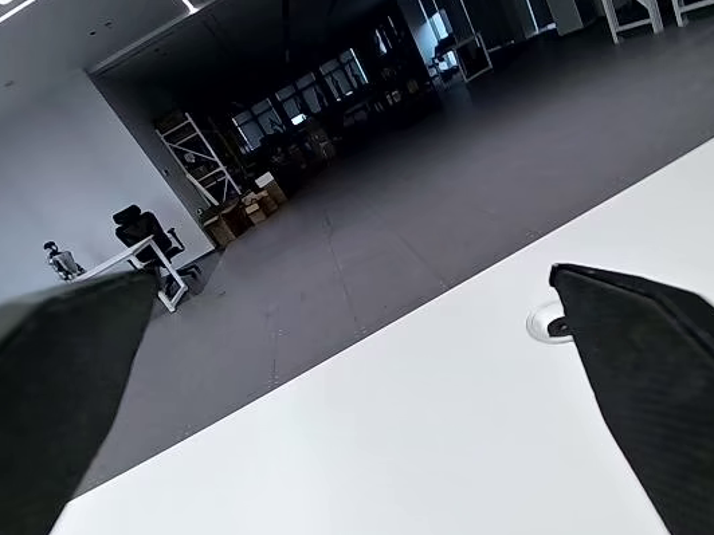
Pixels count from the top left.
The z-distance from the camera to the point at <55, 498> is 6.7 cm.
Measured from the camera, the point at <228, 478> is 46.0 cm away.
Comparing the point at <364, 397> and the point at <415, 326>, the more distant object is the point at <415, 326>.
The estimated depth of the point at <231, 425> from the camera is 55.6 cm.
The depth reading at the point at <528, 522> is 25.5 cm.
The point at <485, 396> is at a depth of 36.8 cm.
